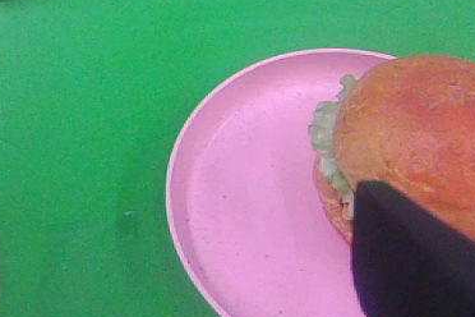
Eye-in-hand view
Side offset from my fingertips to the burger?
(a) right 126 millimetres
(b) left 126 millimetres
(a)
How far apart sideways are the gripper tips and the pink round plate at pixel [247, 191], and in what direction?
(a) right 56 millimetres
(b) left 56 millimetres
(a)
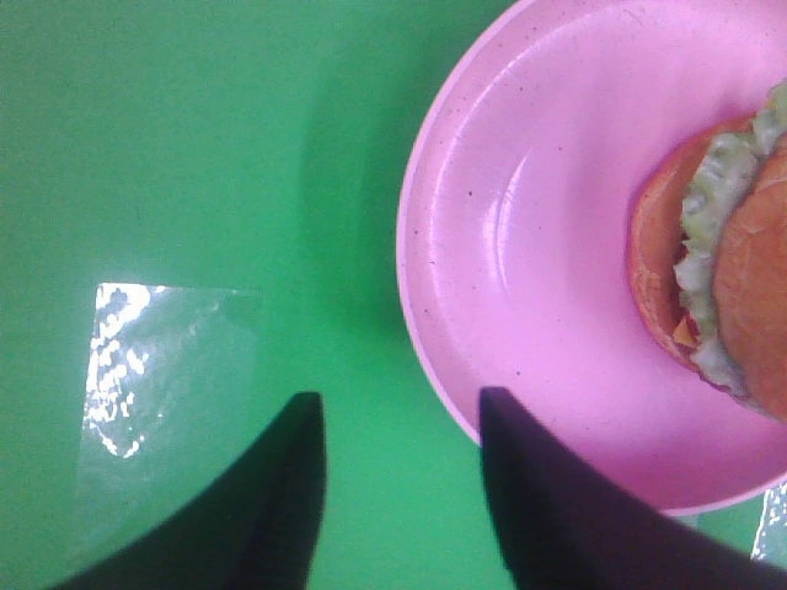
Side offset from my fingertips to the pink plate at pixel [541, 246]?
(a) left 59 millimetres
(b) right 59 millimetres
(b)
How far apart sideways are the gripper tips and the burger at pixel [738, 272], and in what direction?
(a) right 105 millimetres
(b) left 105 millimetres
(a)
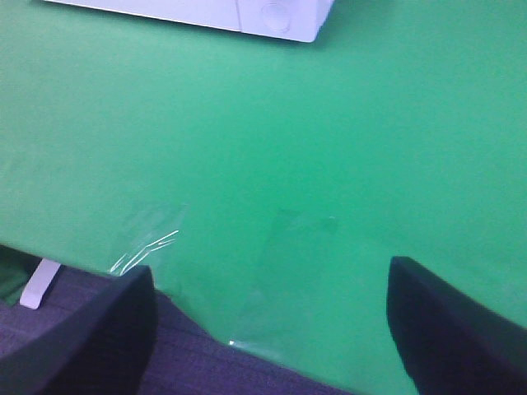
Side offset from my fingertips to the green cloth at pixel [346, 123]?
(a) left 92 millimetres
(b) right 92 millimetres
(b)
